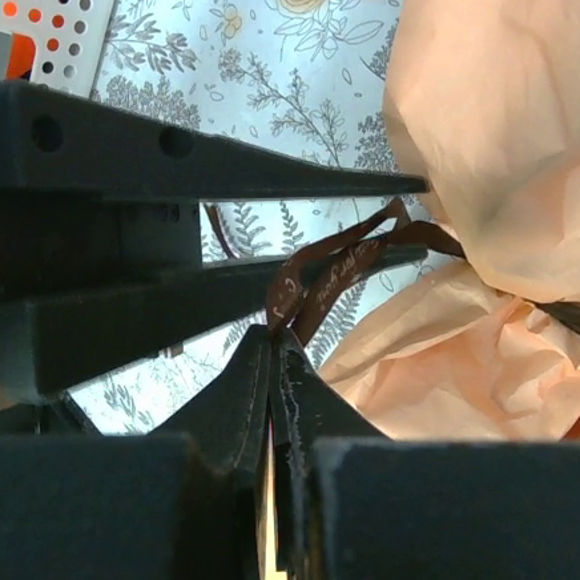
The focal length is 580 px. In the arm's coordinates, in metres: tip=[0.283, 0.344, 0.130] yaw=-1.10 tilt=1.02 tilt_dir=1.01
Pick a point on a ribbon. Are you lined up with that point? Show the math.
Ribbon: pixel (343, 261)
Spot straight below the gripper: (397, 311)
Offset right in the picture ≈ 0.006 m (measured parallel to the ground, though from here the point appears left of the landing spot)
Offset up in the picture ≈ 0.019 m
Picture right, in the arm's axes = (cos(yaw), sin(yaw)) = (cos(-1.10), sin(-1.10)) = (0.454, -0.891)
Picture up, in the arm's axes = (-sin(yaw), cos(yaw)) = (0.891, 0.454)
Move = offset right × picture right + offset up × picture up = 0.006 × (0.454, -0.891) + 0.019 × (0.891, 0.454) = (0.020, 0.003) m
New position = tip + move = (0.283, 0.344) + (0.020, 0.003) = (0.303, 0.347) m
Distance to move = √(0.020² + 0.003²) = 0.02022 m
Lined up (within 0.02 m)? 0.02022 ≥ 0.02, so no
